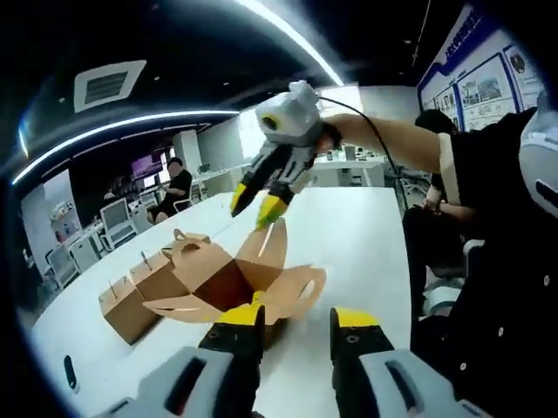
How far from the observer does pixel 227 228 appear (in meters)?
0.63

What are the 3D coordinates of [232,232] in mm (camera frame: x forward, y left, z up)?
(596, 202, -27)

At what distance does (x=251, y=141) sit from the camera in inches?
198.89

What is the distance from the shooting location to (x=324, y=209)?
653mm

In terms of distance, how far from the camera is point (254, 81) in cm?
301.6

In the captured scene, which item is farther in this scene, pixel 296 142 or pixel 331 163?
pixel 331 163

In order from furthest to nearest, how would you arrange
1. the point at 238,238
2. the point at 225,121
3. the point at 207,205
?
1. the point at 225,121
2. the point at 207,205
3. the point at 238,238

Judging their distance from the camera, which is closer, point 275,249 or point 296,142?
point 296,142

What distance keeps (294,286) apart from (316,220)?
1.258 feet

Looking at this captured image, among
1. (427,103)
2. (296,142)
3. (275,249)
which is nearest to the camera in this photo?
(296,142)

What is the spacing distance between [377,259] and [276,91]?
4.99 m

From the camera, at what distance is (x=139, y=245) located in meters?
0.63

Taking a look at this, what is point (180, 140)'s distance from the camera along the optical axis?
485.7 cm

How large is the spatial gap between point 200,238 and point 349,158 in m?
2.18

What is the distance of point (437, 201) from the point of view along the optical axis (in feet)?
2.47

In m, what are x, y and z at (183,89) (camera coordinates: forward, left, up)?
(2.264, 2.023, 2.501)

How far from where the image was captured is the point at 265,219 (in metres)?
0.22

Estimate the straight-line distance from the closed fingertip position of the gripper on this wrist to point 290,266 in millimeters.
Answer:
259

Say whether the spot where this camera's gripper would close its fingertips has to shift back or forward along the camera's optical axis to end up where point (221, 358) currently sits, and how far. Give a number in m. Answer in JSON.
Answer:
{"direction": "back", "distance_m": 0.072}

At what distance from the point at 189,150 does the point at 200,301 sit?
654.8cm

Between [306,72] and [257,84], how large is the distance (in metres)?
1.13

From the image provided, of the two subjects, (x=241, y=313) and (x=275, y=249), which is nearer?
(x=241, y=313)

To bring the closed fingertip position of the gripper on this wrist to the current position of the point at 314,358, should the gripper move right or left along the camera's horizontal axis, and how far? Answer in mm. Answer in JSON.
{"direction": "right", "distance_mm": 30}

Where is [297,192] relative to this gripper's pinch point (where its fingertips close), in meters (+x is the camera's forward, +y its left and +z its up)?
(0.109, -0.009, 0.090)

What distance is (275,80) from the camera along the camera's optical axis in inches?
124.98

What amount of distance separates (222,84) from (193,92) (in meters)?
0.64

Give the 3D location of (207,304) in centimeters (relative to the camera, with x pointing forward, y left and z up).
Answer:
(19.1, 10.3, -9.7)
